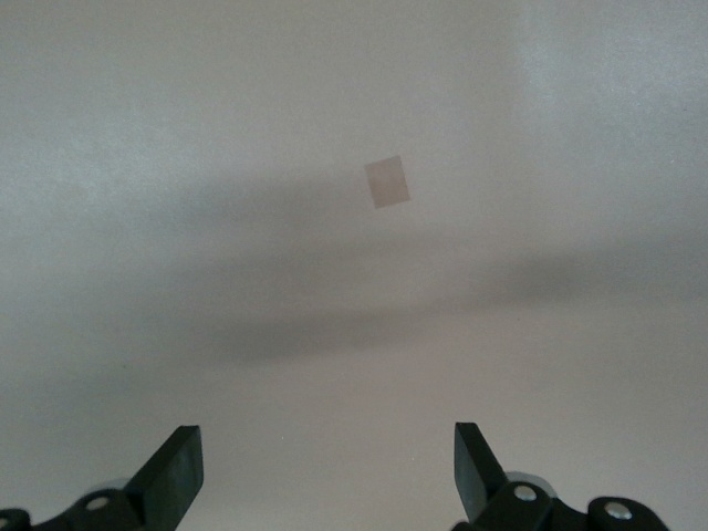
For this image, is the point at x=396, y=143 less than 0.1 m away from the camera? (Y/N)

N.

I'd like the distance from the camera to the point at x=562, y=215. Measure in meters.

0.28 m.

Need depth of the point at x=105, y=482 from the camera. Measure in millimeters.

Around 374 mm.

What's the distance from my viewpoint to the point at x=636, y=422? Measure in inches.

Somewhere near 12 in.

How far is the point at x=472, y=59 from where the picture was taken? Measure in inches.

Roughly 10 in from the viewpoint.

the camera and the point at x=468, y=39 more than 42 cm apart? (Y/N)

N.

